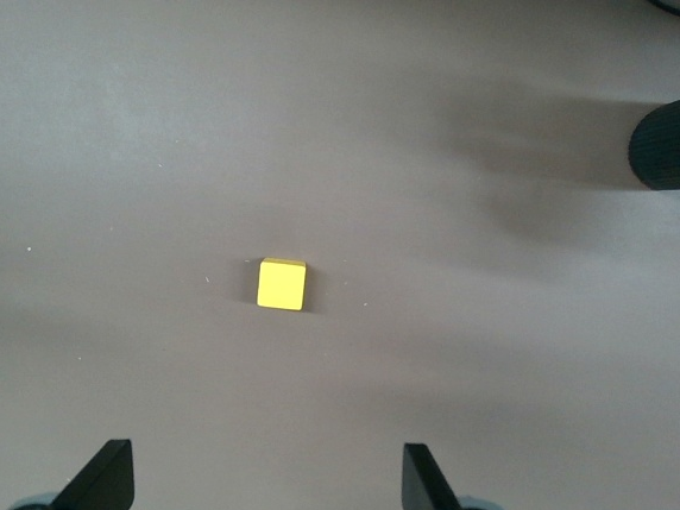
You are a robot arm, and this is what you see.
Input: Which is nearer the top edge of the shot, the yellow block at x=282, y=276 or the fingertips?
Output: The yellow block at x=282, y=276 is closer to the top edge than the fingertips.
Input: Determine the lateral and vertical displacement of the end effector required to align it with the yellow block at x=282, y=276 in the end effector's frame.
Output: 1 centimeter left, 3 centimeters up.
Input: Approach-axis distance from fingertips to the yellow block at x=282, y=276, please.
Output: 35 centimeters.
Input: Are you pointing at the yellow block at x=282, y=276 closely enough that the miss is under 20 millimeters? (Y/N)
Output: N.
